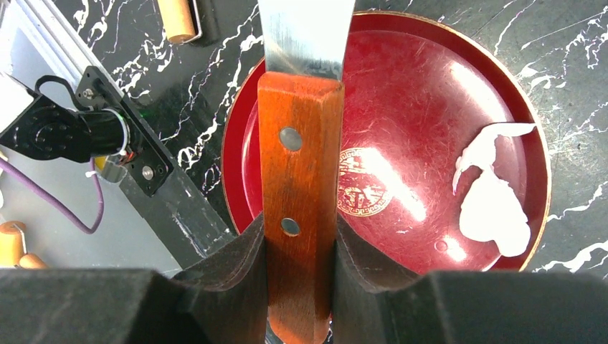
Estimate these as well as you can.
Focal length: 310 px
For this photo, is point (155, 135) or point (587, 280) closer to the camera?
Answer: point (587, 280)
What's the camera depth reading for point (469, 180)? A rough figure will do.
Answer: 27 centimeters
Compute the depth of point (188, 109) in camera coordinates. A rough figure will do.
Answer: 39 centimeters
If I'm looking through this camera, how far away is point (196, 17)? A rough figure will do.
Answer: 34 centimeters
Estimate, in the real 3D scene, the distance from point (155, 135) to point (223, 189). A rough figure will do.
Answer: 15 centimeters
How far does the camera sit from point (2, 226)? A rough figure will do.
Answer: 63 centimeters
What's the depth of point (223, 189) in this frame? A rough figure will do.
Answer: 35 centimeters
